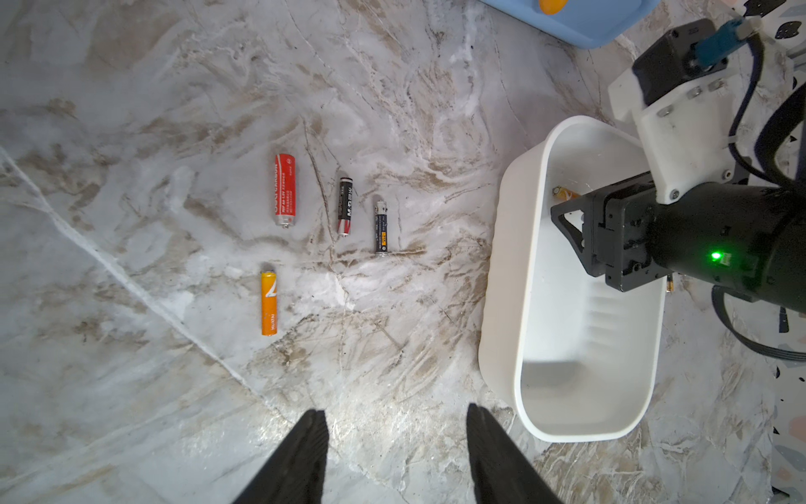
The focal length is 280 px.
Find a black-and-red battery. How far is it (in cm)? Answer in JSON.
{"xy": [344, 206], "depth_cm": 22.1}
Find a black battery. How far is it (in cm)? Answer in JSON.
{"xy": [381, 227], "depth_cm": 23.3}
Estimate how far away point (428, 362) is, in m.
0.256
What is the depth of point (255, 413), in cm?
20.8
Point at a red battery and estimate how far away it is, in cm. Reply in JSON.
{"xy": [284, 190], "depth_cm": 20.3}
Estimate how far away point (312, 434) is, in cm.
8.2
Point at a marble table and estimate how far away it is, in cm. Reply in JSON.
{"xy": [131, 130], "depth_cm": 18.2}
